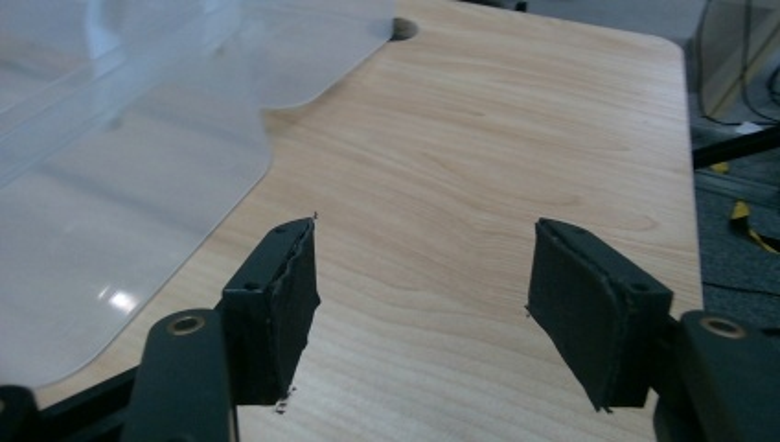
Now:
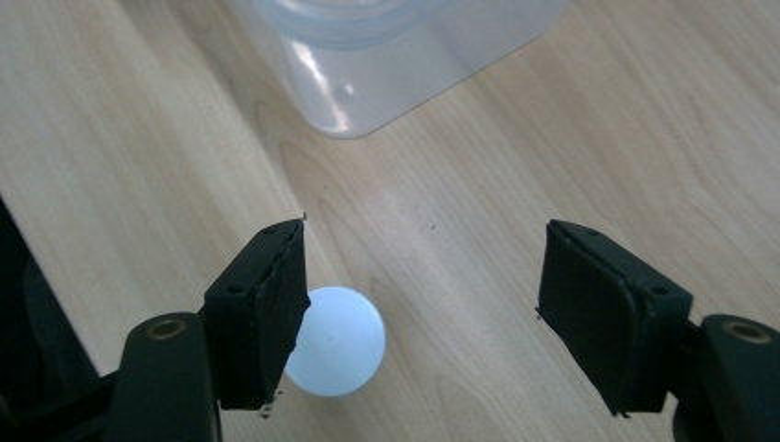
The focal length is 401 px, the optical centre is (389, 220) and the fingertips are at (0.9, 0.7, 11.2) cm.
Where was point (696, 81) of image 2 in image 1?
[421, 142]
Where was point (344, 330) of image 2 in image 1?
out of view
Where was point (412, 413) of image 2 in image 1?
out of view
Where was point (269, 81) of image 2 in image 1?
out of view
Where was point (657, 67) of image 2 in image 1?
[383, 147]
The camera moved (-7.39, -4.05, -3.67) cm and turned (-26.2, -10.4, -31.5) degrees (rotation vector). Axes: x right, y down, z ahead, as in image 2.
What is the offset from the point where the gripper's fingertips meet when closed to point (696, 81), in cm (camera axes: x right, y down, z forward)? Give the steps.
Same point in image 1: (421, 142)
Lens distortion: small
Without the rotation = (421, 142) rotated by (26.2, 10.4, 31.5) degrees = (613, -20)
Disparity in y = -20 - 81 = -101 px
Pixels from centre = -20 - 220 = -240 px
Depth = (focal length · move down - pixels from centre · move ahead) / disparity = (401 · (-4.05) - (-240) · (-3.67)) / (-101) = (-1624.05 - 880.8) / (-101) = -2504.85 / (-101) = 24.8 cm
Right of the camera ≈ 19.2 cm
Down from the camera ≈ -8.7 cm
From the fingertips = (right, down, depth) - fingertips = (19.2, -8.7, 24.8) - (0.9, 0.7, 11.2) = (18.3, -9.4, 13.6) cm
Would the fingertips close on that exact spot? no
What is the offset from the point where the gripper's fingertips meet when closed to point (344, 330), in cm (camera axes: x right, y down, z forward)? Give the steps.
Same point in image 1: out of view, so can't triangulate
Estimated depth ≈ 16.3 cm
Right of the camera = (x - centre x) · depth / focal length = (344 - 389) · 16.3 / 401 = -1.8 cm
Down from the camera = (y - centre y) · depth / focal length = (330 - 220) · 16.3 / 401 = 4.5 cm
From the fingertips = (right, down, depth) - fingertips = (-1.8, 4.5, 16.3) - (0.9, 0.7, 11.2) = (-2.7, 3.8, 5.1) cm
Would the fingertips close on that exact spot? no
